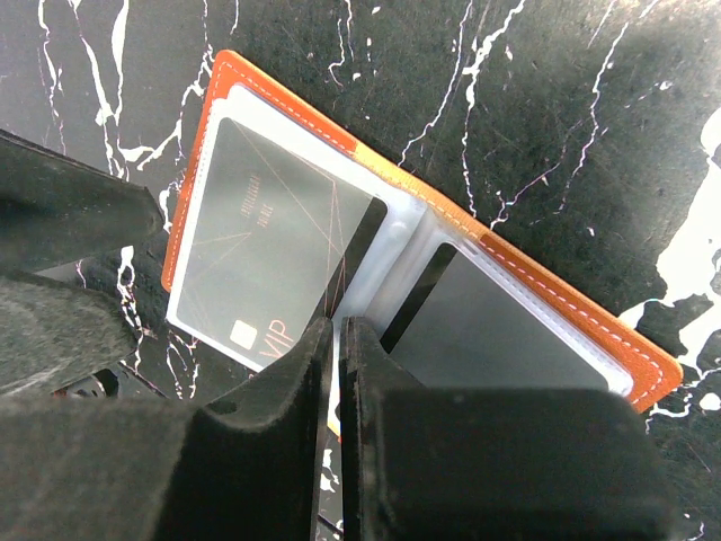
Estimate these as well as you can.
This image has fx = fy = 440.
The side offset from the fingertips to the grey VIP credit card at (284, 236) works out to 1.5 cm to the left.
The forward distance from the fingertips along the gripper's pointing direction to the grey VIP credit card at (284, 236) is 1.4 cm.
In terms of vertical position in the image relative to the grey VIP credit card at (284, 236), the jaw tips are further down.
